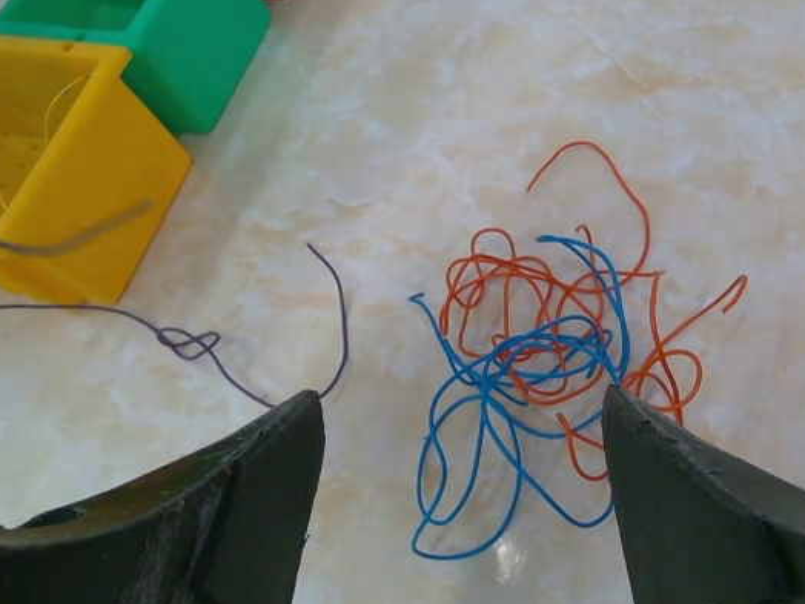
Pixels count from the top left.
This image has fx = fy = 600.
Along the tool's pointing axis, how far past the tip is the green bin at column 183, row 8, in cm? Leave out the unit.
26.1

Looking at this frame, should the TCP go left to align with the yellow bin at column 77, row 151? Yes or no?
yes

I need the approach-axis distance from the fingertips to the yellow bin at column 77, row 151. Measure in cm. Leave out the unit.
16.4

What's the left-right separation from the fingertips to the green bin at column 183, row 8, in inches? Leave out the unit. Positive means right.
-6.2

